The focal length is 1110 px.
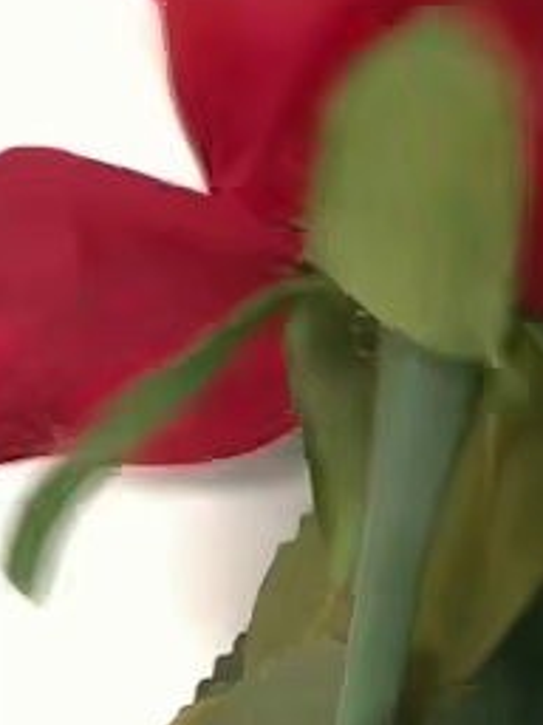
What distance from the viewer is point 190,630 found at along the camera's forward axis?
13.1cm

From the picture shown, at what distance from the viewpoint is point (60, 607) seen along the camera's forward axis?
5.22 inches

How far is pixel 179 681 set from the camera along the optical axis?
13.2 cm

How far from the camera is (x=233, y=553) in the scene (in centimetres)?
12.9

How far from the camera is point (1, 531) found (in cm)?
13.2

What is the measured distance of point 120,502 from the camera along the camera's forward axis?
130 mm
